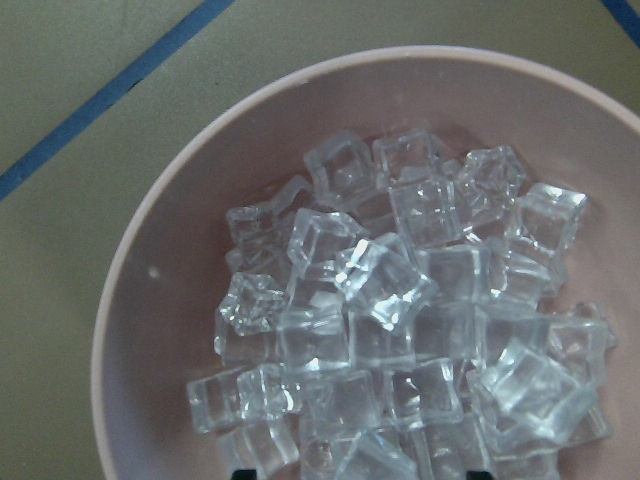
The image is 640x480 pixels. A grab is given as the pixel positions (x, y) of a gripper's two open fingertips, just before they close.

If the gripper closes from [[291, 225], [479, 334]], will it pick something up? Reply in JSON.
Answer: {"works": true}

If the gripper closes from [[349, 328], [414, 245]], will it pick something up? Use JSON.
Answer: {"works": true}

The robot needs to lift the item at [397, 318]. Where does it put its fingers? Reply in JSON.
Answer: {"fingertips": [[340, 332], [412, 233]]}

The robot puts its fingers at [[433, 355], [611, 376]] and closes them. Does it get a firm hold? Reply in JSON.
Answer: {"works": true}

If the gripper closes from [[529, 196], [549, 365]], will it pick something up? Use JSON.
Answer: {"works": false, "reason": "finger_hits_object"}

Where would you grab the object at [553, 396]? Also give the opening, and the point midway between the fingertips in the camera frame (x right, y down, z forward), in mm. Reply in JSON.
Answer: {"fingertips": [[449, 359], [592, 369]], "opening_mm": 50, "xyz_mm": [71, 45, 164]}

